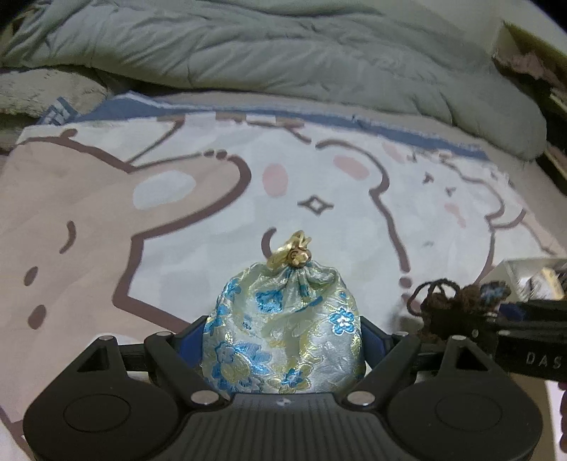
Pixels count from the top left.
distance from camera to the spot at column 136, row 233 (metres): 0.209
distance camera to the spot at column 148, row 239 (metres): 0.208
depth of the spot at column 383, row 401 (metres): 0.060
the spot at column 164, row 167 distance from viewpoint (metres): 0.255
